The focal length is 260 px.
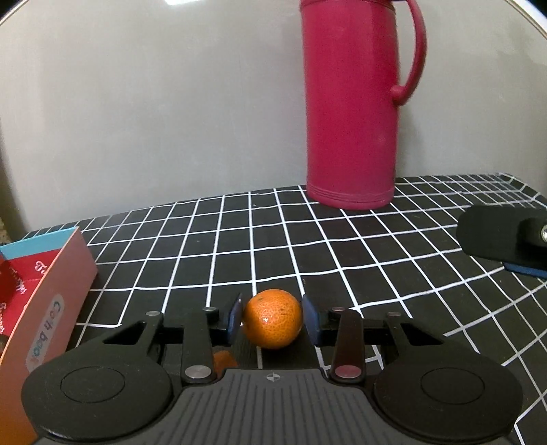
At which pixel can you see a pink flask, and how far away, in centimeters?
[352,113], 25.9 centimeters

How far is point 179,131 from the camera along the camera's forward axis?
355mm

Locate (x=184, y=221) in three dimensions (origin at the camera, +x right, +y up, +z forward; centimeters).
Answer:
(-11.6, 1.9, 32.0)

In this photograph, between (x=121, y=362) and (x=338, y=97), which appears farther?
(x=338, y=97)

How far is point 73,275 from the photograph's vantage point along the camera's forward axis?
0.596 ft

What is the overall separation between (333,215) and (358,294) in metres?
0.14

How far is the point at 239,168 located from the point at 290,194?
9.7cm

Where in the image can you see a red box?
(44, 301)

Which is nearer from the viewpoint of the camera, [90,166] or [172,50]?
[172,50]

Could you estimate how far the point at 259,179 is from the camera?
0.41 metres

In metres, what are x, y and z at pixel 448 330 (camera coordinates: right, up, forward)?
(0.132, -0.071, 0.148)

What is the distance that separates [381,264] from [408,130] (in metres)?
0.30

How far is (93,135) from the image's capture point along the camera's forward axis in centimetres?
33.0

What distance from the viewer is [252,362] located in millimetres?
150

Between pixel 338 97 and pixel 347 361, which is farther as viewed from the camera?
pixel 338 97

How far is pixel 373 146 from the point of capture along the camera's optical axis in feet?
0.90

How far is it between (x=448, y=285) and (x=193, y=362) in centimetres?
21.8

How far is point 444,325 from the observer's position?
0.502ft

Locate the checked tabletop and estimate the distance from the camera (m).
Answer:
(308, 246), 0.255 m

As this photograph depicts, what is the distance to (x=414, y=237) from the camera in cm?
25.4
